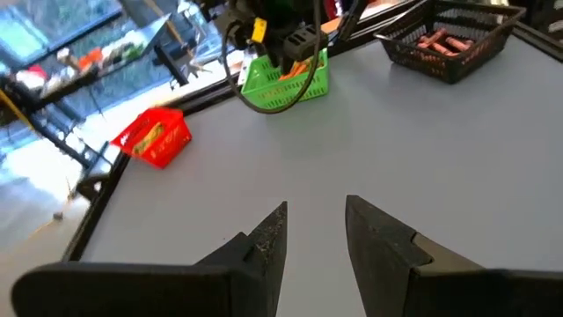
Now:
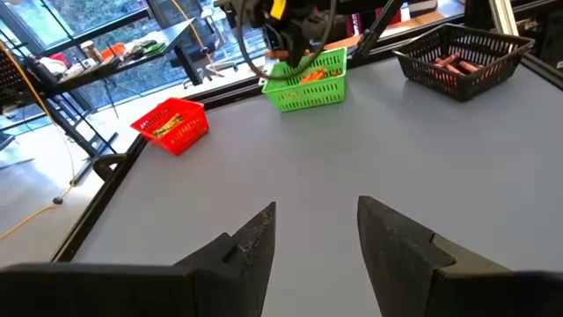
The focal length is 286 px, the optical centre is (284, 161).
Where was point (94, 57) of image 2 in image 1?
[72, 66]
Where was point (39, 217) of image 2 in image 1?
[41, 234]
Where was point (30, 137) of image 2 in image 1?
[21, 155]
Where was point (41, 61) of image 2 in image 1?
[19, 76]
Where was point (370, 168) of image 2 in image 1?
[361, 167]
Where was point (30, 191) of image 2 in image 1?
[28, 209]
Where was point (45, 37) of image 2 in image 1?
[20, 49]
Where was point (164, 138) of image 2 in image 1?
[145, 153]
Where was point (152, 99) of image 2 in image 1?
[140, 101]
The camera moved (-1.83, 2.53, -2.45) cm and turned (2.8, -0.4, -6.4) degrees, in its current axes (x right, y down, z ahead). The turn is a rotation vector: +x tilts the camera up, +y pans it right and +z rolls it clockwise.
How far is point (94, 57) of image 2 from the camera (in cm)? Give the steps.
In image 1: (72, 66)
Lens distortion: small
Without the rotation = (72, 66) rotated by (-2.8, 0.4, 6.4) degrees = (89, 59)
Parallax in x = 89 − 94 = -5 px, too small to triangulate
Depth ≈ 212.1 cm
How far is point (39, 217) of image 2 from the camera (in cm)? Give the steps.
In image 1: (41, 234)
Lens distortion: small
Without the rotation = (41, 234) rotated by (-2.8, 0.4, 6.4) degrees = (34, 221)
Parallax in x = 34 − 39 = -5 px, too small to triangulate
Depth ≈ 227.2 cm
